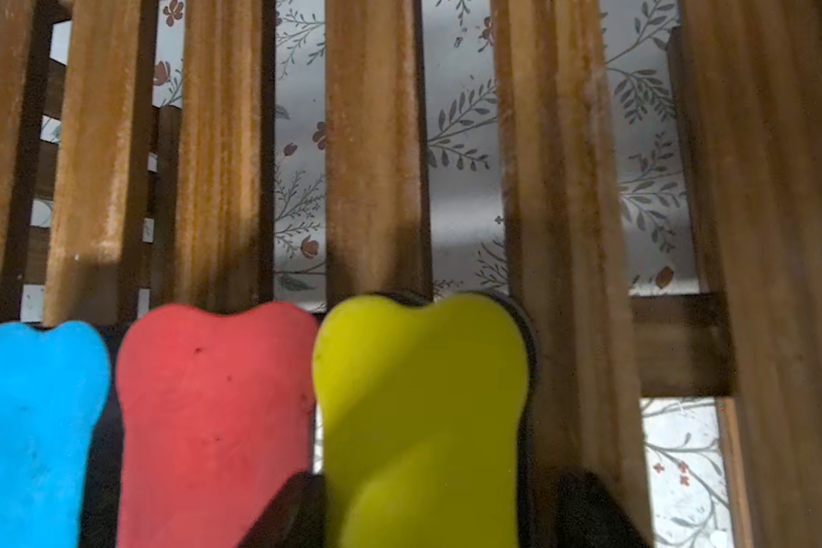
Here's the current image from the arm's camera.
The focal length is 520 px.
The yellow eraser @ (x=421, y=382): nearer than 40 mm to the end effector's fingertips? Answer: yes
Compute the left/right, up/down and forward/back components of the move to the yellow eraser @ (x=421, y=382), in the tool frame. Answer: left 5 mm, up 21 mm and forward 6 mm
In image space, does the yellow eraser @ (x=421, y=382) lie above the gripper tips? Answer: yes
